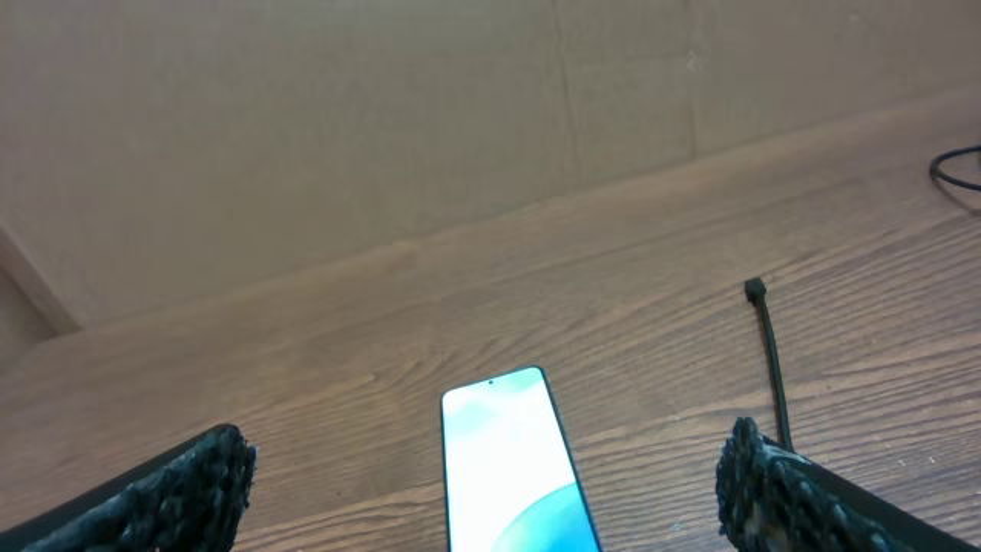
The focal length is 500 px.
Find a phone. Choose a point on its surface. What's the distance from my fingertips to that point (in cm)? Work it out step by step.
Where the fingertips would meet: at (487, 453), depth: about 9.5 cm
Phone: at (515, 499), depth: about 26.7 cm
Ahead = object depth - fingertip depth = 26.7 - 9.5 = 17.2 cm
Right of the fingertips: about 1.4 cm
Down from the fingertips: about 8.6 cm
Distance = sqrt(ahead^2 + right^2 + down^2) = sqrt(17.2^2 + 1.4^2 + 8.6^2) = 19.3 cm
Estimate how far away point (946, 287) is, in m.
0.331
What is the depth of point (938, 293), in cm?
32.9
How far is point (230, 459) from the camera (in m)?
0.090
